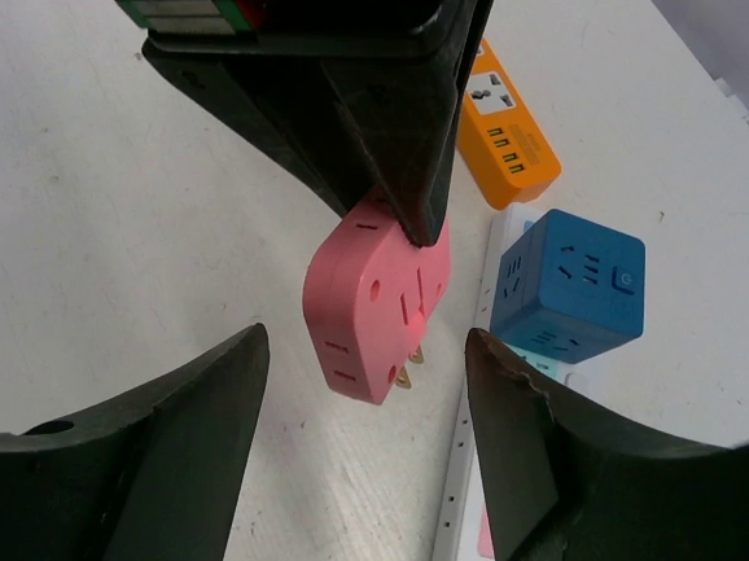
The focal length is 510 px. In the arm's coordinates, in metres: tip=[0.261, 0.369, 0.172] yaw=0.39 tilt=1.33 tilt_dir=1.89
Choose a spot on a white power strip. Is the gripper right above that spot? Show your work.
White power strip: pixel (461, 555)
Where the gripper would land: (365, 340)
Offset right in the image ~ 0.079 m
Offset up in the image ~ -0.065 m
Image right, in the arm's axes = (cos(yaw), sin(yaw)) = (cos(0.39), sin(0.39)) = (0.925, 0.380)
Image up, in the arm's axes = (-sin(yaw), cos(yaw)) = (-0.380, 0.925)
Move = offset right * image right + offset up * image up = 0.079 * (0.925, 0.380) + (-0.065) * (-0.380, 0.925) = (0.098, -0.030) m
New position = tip + move = (0.261, 0.369) + (0.098, -0.030) = (0.359, 0.339) m
Distance to move = sqrt(0.098**2 + (-0.030)**2) = 0.102 m
Lined up (within 0.02 m)? 0.102 >= 0.02, so no
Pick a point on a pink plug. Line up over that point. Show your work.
Pink plug: pixel (373, 289)
Where the gripper would land: (365, 340)
Offset right in the image ~ -0.002 m
Offset up in the image ~ 0.008 m
Image right, in the arm's axes = (cos(yaw), sin(yaw)) = (cos(0.39), sin(0.39)) = (0.925, 0.380)
Image up, in the arm's axes = (-sin(yaw), cos(yaw)) = (-0.380, 0.925)
Move = offset right * image right + offset up * image up = -0.002 * (0.925, 0.380) + 0.008 * (-0.380, 0.925) = (-0.005, 0.007) m
New position = tip + move = (0.261, 0.369) + (-0.005, 0.007) = (0.256, 0.376) m
Distance to move = sqrt((-0.005)**2 + 0.007**2) = 0.009 m
Lined up to begin with (within 0.02 m)? 0.009 < 0.02, so yes
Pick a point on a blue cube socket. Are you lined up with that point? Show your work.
Blue cube socket: pixel (569, 305)
Where the gripper would land: (365, 340)
Offset right in the image ~ 0.114 m
Offset up in the image ~ 0.047 m
Image right, in the arm's axes = (cos(yaw), sin(yaw)) = (cos(0.39), sin(0.39)) = (0.925, 0.380)
Image up, in the arm's axes = (-sin(yaw), cos(yaw)) = (-0.380, 0.925)
Move = offset right * image right + offset up * image up = 0.114 * (0.925, 0.380) + 0.047 * (-0.380, 0.925) = (0.088, 0.087) m
New position = tip + move = (0.261, 0.369) + (0.088, 0.087) = (0.349, 0.456) m
Distance to move = sqrt(0.088**2 + 0.087**2) = 0.124 m
Lined up (within 0.02 m)? 0.124 >= 0.02, so no
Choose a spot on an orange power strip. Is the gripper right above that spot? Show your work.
Orange power strip: pixel (508, 156)
Where the gripper would land: (365, 340)
Offset right in the image ~ 0.123 m
Offset up in the image ~ 0.181 m
Image right, in the arm's axes = (cos(yaw), sin(yaw)) = (cos(0.39), sin(0.39)) = (0.925, 0.380)
Image up, in the arm's axes = (-sin(yaw), cos(yaw)) = (-0.380, 0.925)
Move = offset right * image right + offset up * image up = 0.123 * (0.925, 0.380) + 0.181 * (-0.380, 0.925) = (0.045, 0.214) m
New position = tip + move = (0.261, 0.369) + (0.045, 0.214) = (0.306, 0.583) m
Distance to move = sqrt(0.045**2 + 0.214**2) = 0.219 m
Lined up (within 0.02 m)? 0.219 >= 0.02, so no
